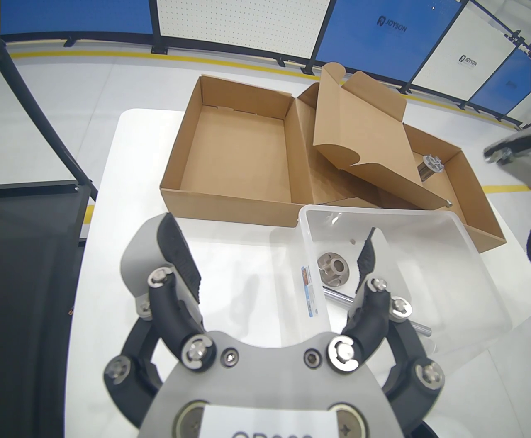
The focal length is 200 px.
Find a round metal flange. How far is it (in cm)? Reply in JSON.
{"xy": [332, 268], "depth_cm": 31.7}
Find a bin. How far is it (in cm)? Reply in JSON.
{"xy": [415, 214], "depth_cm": 31.5}
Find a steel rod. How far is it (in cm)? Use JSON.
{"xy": [339, 295], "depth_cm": 30.8}
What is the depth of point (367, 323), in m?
0.072
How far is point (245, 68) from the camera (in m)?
1.720
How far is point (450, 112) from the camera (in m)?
2.316
